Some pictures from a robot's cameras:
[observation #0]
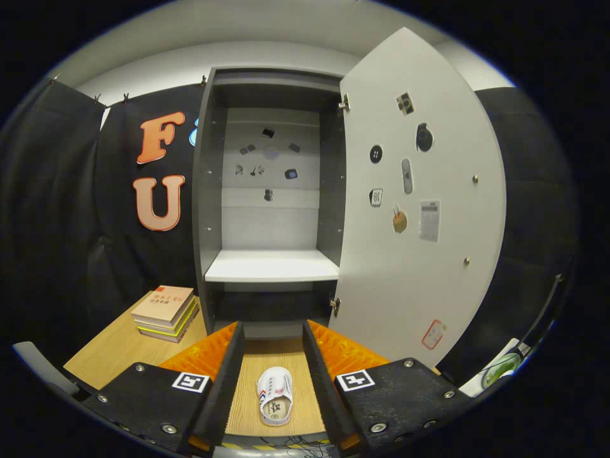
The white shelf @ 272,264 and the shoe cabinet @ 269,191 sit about 0.311 m from each other.
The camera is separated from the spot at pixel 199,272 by 0.386 m.
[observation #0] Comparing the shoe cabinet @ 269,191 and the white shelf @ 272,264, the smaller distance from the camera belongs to the white shelf.
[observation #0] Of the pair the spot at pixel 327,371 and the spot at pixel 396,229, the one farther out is the spot at pixel 396,229.
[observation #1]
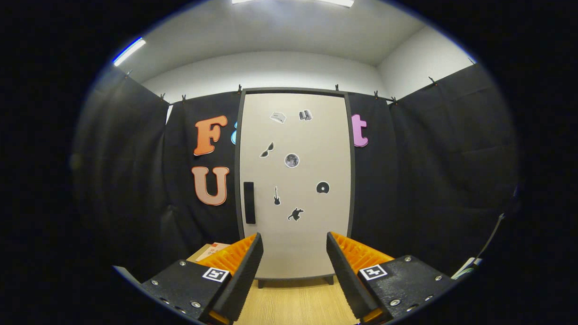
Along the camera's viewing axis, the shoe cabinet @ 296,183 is 0.462 m out.
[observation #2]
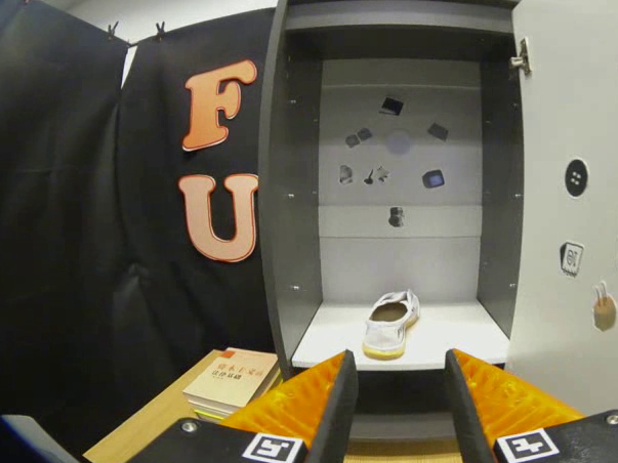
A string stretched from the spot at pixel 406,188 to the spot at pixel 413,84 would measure 0.266 m.
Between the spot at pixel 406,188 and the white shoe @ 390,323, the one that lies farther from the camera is the spot at pixel 406,188.
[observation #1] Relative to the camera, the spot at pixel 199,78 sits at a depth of 1.113 m.
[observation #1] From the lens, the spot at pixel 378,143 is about 1.111 m away.
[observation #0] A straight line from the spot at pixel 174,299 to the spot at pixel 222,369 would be 0.666 m long.
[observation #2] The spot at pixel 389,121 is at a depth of 0.660 m.
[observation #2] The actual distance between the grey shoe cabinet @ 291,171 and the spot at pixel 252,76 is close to 0.606 m.
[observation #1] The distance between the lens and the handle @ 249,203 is 0.450 m.
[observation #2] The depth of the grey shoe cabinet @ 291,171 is 0.513 m.
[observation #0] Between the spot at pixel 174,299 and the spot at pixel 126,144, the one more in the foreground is the spot at pixel 174,299.
